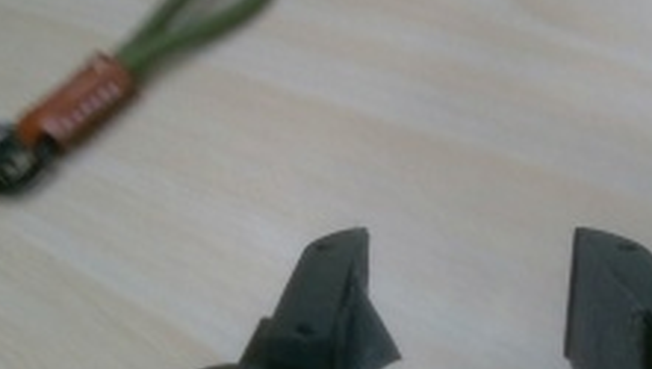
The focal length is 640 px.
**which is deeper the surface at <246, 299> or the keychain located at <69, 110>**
The keychain located at <69, 110>

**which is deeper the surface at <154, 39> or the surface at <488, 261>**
The surface at <154, 39>

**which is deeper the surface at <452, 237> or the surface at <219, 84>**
The surface at <219, 84>

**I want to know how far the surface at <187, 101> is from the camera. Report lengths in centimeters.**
22.8 cm

